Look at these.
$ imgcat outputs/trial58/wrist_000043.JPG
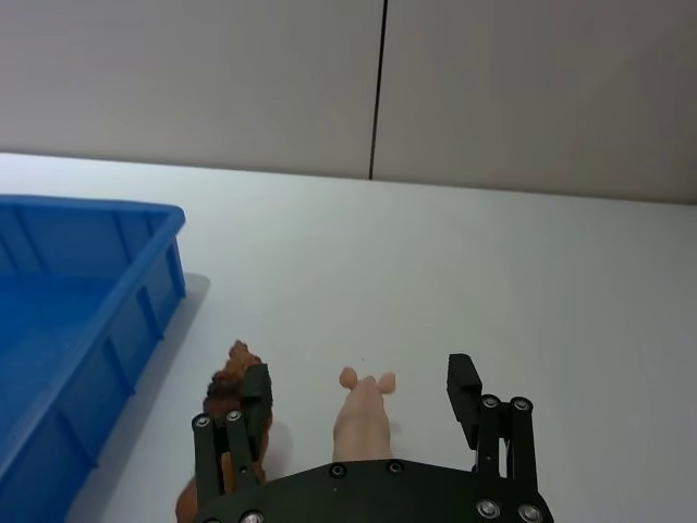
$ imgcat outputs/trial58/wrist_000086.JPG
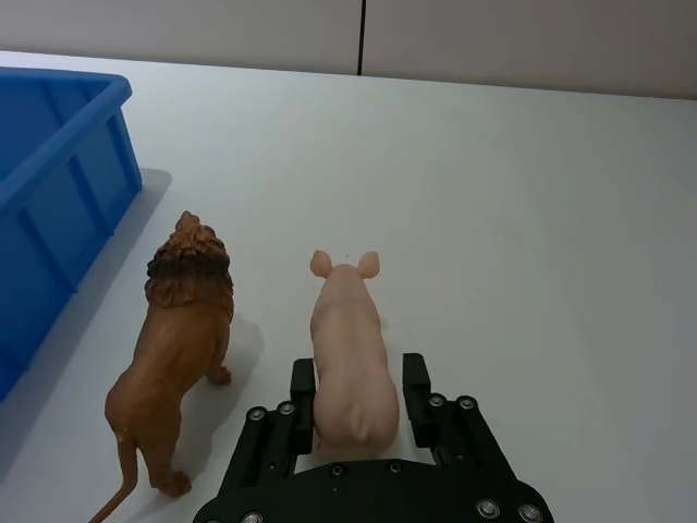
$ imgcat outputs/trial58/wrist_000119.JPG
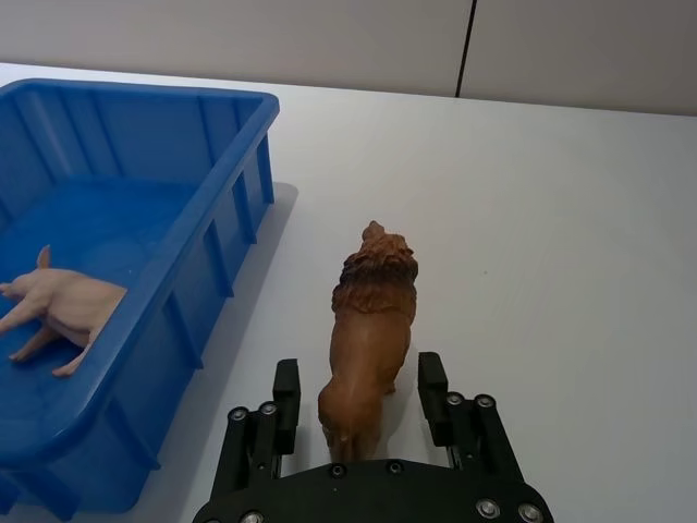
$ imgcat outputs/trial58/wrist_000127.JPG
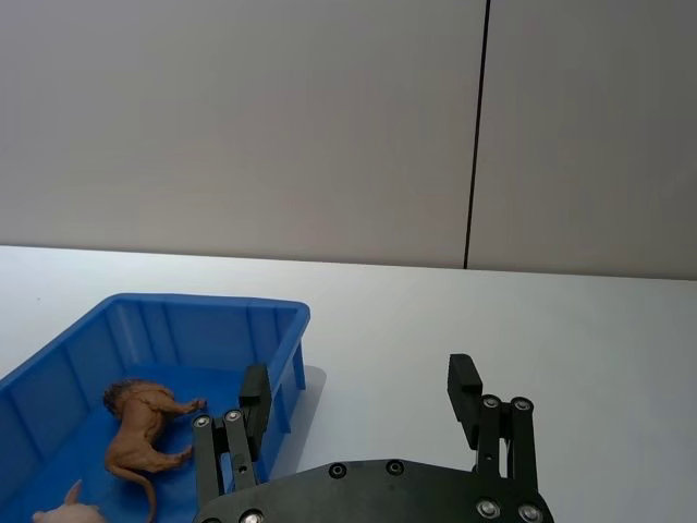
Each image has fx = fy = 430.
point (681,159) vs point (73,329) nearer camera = point (73,329)
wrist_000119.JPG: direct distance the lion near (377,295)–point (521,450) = 4 inches
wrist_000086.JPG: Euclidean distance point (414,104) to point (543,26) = 6 inches
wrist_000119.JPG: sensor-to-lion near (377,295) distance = 6 inches
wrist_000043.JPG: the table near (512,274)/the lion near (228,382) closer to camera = the lion
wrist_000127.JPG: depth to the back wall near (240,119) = 20 inches
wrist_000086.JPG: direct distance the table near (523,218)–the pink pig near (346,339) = 8 inches
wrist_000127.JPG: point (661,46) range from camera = 16 inches
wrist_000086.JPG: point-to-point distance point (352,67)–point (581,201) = 11 inches
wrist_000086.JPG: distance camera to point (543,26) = 17 inches
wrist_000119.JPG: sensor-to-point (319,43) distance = 18 inches
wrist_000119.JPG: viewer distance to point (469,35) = 17 inches
